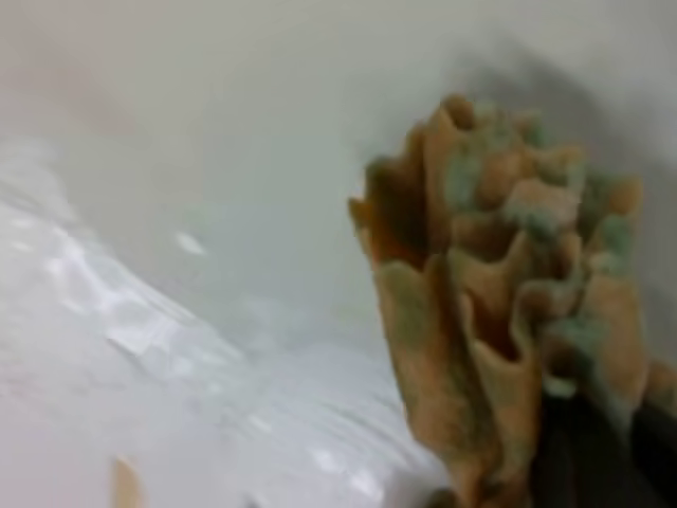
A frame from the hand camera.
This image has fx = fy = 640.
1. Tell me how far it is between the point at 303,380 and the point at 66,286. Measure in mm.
approx. 56 millimetres
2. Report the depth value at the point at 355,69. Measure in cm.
approx. 11.4 centimetres
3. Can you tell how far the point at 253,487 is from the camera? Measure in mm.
approx. 158 millimetres
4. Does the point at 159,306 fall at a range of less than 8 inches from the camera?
yes
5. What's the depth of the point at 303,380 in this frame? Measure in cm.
approx. 14.2 centimetres
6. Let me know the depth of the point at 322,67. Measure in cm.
approx. 11.5 centimetres
